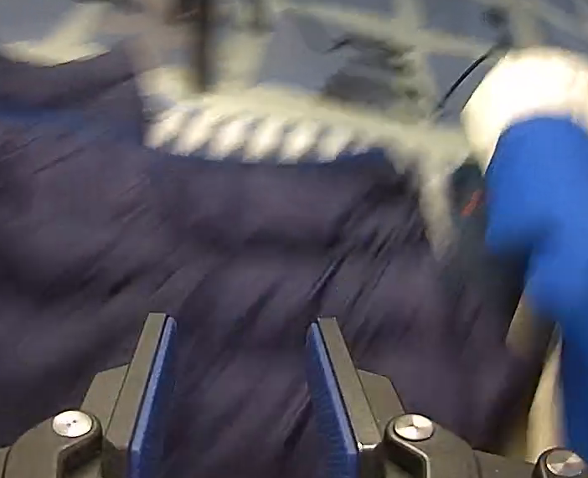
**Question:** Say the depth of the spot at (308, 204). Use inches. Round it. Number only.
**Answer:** 10

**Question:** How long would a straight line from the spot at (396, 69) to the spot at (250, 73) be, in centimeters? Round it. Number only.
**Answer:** 13

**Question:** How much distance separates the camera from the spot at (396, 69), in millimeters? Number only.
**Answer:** 424

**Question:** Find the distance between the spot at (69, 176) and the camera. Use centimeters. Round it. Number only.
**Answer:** 26

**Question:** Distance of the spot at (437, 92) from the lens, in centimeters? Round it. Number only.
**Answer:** 41

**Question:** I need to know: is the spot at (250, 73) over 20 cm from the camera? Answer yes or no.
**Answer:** yes

